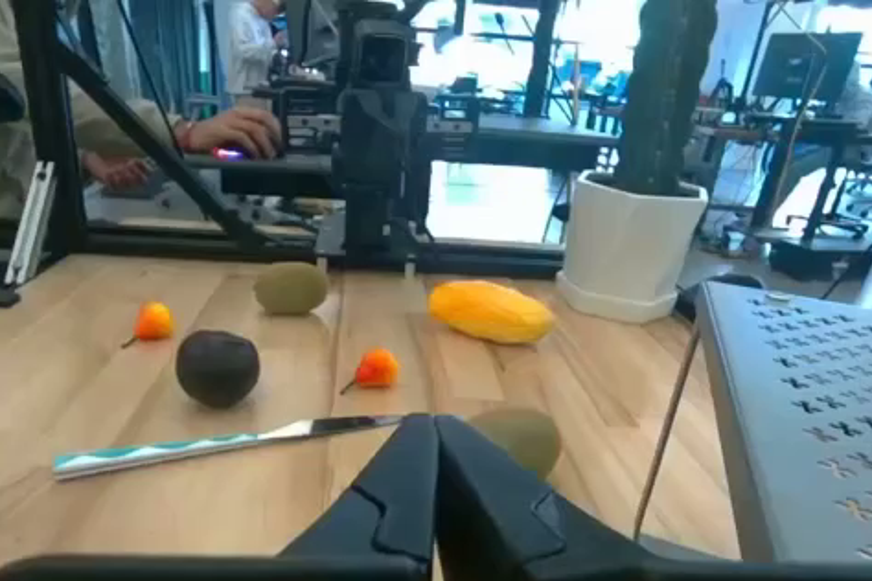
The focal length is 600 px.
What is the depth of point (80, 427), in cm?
39.9
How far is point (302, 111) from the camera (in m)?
0.62
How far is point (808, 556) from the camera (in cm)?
11.8
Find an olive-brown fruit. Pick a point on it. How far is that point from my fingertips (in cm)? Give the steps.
Where the fingertips would meet: at (443, 436), depth ≈ 10.9 cm
Olive-brown fruit: at (289, 284), depth ≈ 58.3 cm
Ahead = object depth - fingertip depth = 58.3 - 10.9 = 47.4 cm
Right of the fingertips ≈ -10.4 cm
Down from the fingertips ≈ -6.8 cm
Straight-line distance = √(ahead² + right² + down²) = √(47.4² + (-10.4)² + (-6.8)²) = 49.0 cm
